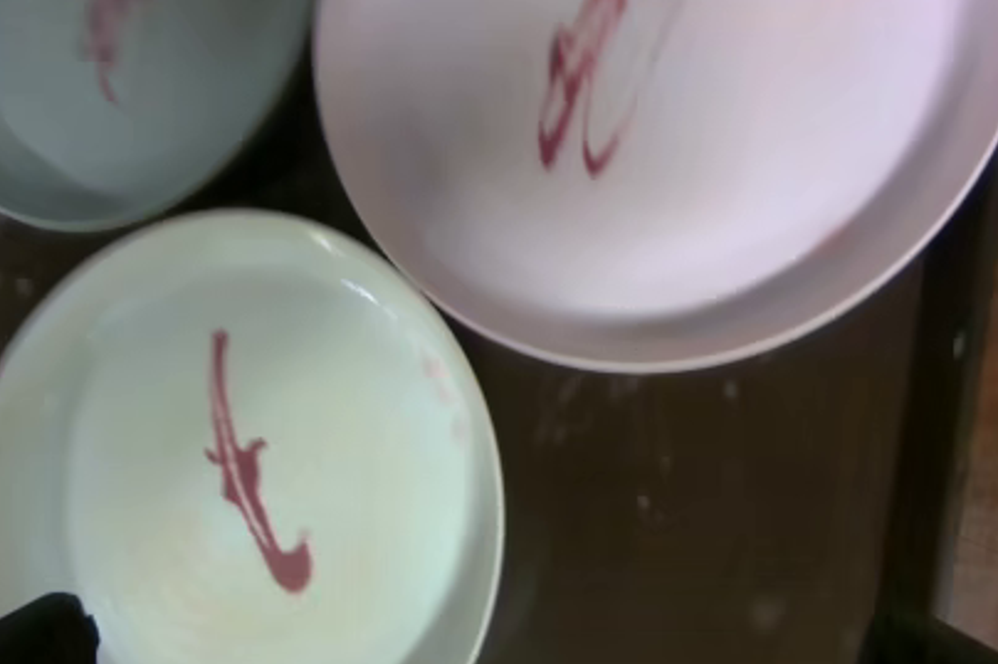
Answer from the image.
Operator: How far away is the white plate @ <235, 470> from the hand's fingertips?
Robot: approximately 19.3 cm
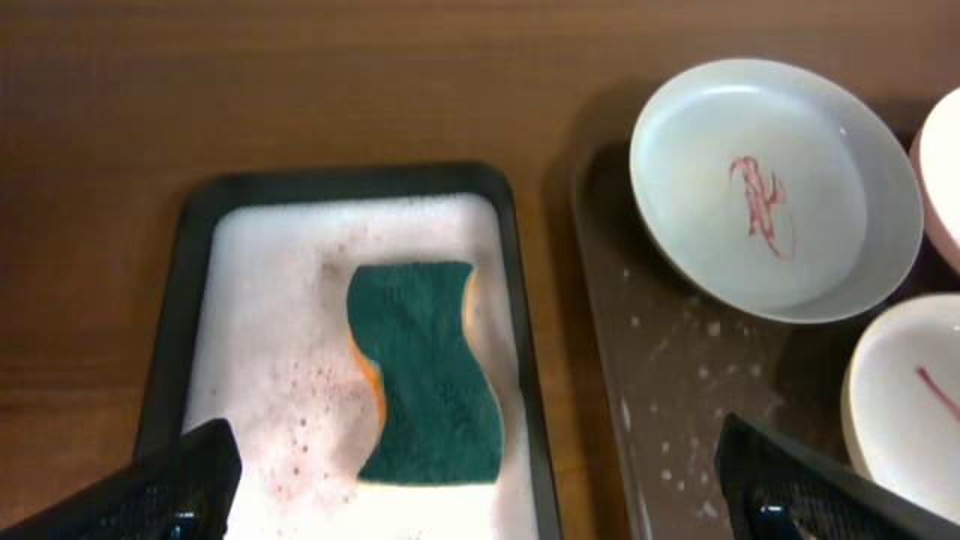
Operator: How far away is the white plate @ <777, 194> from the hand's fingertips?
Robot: approximately 31.8 cm
